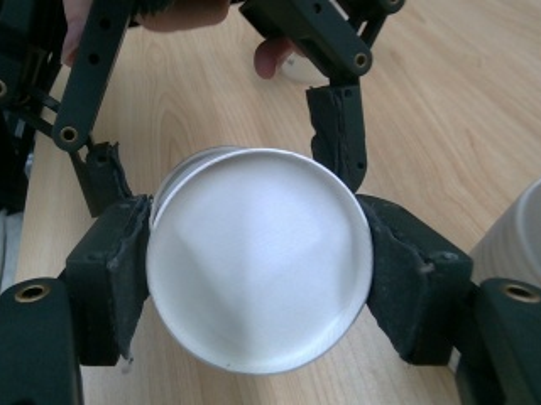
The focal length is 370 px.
1. the paper cup at pixel (259, 253), width
Give it in cm.
5.2
